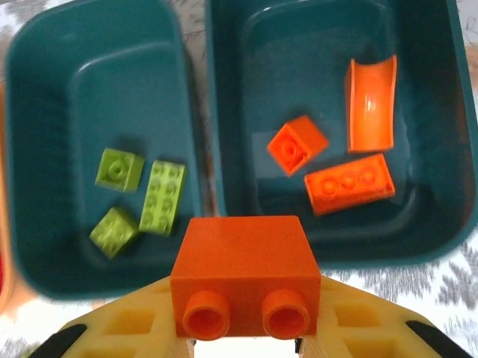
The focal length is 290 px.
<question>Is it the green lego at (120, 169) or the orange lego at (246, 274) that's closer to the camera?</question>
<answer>the orange lego</answer>
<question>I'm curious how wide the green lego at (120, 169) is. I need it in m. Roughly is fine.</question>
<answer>about 0.04 meters</answer>
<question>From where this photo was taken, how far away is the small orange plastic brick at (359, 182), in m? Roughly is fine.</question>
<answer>about 0.23 meters</answer>
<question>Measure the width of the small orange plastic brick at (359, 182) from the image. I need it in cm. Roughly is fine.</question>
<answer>about 3 centimeters</answer>
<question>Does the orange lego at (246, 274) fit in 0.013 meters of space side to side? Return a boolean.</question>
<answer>false</answer>
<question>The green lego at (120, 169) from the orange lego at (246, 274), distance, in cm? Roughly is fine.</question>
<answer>about 24 centimeters</answer>
